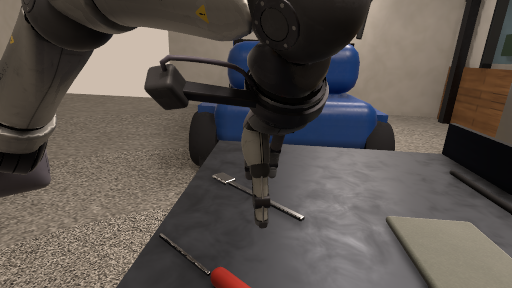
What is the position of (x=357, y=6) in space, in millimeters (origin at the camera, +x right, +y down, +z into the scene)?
(51, -69, 141)

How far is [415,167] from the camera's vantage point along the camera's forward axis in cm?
84.0

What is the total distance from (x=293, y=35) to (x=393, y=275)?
40.8cm

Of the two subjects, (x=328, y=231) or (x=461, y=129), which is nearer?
(x=328, y=231)

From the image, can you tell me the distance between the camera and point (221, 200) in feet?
1.981

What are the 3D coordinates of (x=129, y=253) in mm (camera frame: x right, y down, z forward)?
(-751, 650, 1672)

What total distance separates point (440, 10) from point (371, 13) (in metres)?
1.348

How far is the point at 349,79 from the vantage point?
292.6cm

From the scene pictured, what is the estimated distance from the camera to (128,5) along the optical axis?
0.224 meters

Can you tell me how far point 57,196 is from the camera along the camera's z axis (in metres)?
2.278

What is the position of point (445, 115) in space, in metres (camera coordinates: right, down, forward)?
(3.770, -0.567, 5.604)

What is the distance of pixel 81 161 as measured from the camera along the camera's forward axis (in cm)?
300.4

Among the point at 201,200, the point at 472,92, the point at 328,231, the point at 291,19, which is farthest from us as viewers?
the point at 472,92

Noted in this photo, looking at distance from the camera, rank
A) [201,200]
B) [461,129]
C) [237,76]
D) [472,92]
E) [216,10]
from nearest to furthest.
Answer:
[216,10] < [201,200] < [461,129] < [237,76] < [472,92]

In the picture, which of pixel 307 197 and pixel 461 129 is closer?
pixel 307 197

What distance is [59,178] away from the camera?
259.3 centimetres

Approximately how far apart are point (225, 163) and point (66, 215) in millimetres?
1819

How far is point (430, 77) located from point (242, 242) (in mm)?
6923

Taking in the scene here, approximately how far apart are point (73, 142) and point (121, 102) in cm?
313.6

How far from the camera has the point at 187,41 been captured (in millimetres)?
6213

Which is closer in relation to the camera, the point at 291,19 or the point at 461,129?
the point at 291,19

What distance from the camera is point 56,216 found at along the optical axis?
200.8cm

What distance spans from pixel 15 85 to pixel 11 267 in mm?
1733
